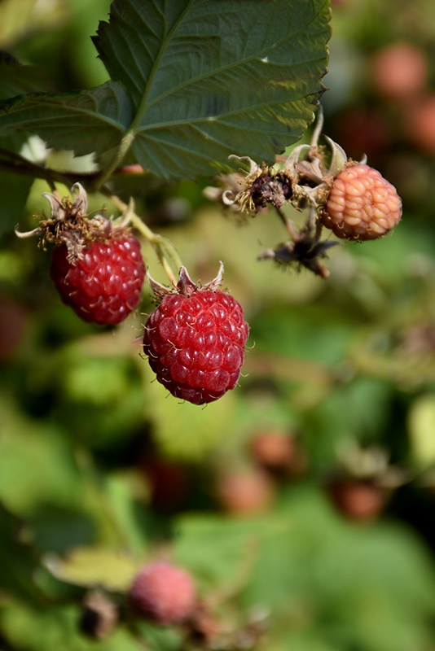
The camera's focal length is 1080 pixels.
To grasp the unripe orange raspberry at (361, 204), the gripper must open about 1.4 cm.
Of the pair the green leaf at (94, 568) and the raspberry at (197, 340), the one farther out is the green leaf.
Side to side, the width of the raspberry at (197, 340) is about 1.9 cm.
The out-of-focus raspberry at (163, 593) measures 1.5 cm across.
